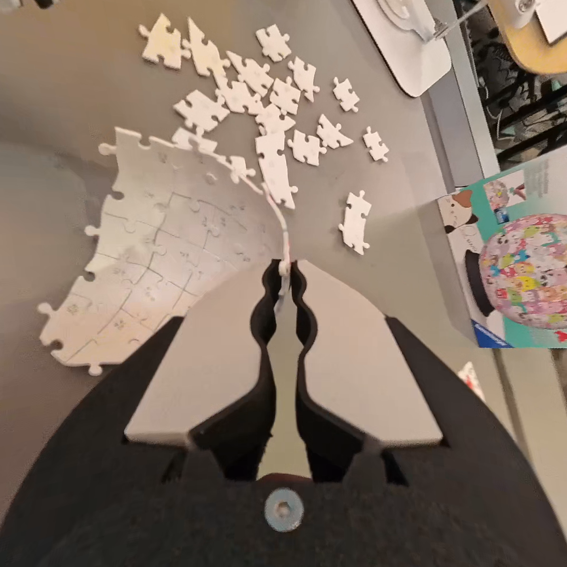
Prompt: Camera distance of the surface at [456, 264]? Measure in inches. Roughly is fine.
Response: 15 in

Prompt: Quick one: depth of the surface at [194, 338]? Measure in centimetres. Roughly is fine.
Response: 9 cm

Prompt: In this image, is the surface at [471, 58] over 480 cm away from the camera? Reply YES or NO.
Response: NO

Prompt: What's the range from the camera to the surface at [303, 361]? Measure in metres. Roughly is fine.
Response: 0.08 m

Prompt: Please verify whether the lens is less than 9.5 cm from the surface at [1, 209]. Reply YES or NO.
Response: NO

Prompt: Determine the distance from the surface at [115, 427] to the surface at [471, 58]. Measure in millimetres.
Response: 2903 mm

